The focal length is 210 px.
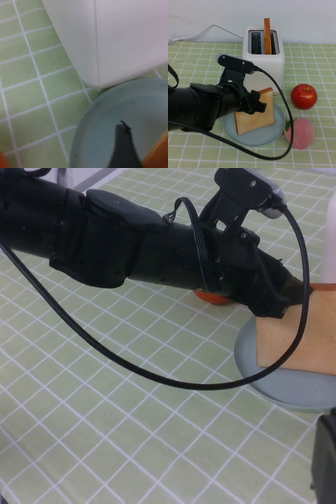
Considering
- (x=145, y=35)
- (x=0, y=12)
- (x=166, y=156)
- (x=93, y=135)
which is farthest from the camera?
(x=0, y=12)

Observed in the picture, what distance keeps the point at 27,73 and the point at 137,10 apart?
0.17 m

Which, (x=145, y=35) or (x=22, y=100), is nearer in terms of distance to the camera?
(x=145, y=35)

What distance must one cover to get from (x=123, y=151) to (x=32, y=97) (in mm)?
193

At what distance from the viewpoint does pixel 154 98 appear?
0.825 ft

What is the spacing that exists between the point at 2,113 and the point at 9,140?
3.6 centimetres

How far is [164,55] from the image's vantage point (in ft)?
0.77

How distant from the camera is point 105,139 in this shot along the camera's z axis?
22.7 cm

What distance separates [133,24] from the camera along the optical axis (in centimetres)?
17.2

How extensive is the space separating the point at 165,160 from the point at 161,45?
137 millimetres

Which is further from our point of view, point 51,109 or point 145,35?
point 51,109

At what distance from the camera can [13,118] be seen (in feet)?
0.82

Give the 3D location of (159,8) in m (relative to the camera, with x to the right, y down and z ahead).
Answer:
(0.061, -0.061, 0.170)

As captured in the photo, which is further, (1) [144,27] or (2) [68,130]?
(2) [68,130]

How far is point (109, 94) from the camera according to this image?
248 millimetres

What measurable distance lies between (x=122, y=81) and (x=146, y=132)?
65mm

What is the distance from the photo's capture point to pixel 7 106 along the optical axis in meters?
0.26

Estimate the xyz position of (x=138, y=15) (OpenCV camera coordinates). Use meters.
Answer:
(0.043, -0.054, 0.167)

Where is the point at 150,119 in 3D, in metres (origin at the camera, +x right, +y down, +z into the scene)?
(0.076, 0.041, 0.238)

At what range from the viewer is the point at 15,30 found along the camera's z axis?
32.4 centimetres

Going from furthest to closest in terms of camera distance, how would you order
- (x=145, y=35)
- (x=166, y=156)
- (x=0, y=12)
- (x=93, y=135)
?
(x=0, y=12), (x=93, y=135), (x=145, y=35), (x=166, y=156)

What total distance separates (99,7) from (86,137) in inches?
5.40

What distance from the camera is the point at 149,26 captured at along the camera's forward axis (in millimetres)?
182
